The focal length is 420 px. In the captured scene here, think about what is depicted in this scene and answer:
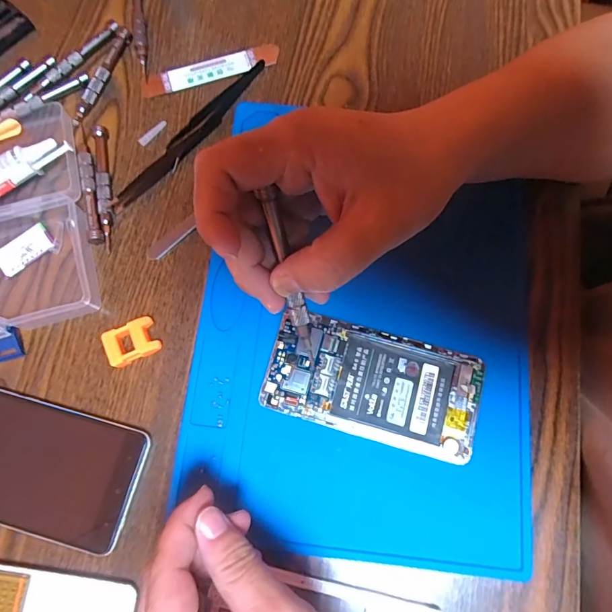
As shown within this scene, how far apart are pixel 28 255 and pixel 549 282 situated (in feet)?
1.27

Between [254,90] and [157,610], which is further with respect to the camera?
[254,90]

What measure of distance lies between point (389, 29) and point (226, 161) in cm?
28.5

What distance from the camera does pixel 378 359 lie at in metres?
0.29

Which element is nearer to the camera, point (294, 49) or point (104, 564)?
point (104, 564)

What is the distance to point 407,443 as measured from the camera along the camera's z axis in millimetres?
273

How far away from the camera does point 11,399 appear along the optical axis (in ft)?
0.93

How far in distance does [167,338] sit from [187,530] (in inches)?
5.33

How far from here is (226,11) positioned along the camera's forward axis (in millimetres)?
370

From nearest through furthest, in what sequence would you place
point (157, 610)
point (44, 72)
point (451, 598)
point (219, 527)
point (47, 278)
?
point (157, 610) < point (219, 527) < point (451, 598) < point (47, 278) < point (44, 72)

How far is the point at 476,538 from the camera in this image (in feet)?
0.87

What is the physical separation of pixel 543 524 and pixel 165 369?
26.7cm

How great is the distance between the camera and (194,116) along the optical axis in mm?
336

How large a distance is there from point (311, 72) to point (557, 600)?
1.366ft

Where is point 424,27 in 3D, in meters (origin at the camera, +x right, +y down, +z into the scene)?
(0.102, -0.239, 0.362)

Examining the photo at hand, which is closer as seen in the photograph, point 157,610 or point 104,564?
point 157,610

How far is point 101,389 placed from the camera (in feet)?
0.96

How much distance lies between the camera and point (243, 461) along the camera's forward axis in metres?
0.28

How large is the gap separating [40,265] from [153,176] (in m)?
0.11

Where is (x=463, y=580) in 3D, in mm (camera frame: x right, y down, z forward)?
(97, 169, 259)

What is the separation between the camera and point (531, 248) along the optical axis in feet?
1.04

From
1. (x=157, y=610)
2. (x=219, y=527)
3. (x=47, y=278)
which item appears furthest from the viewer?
(x=47, y=278)

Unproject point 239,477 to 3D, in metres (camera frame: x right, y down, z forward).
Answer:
(-0.043, 0.111, 0.273)
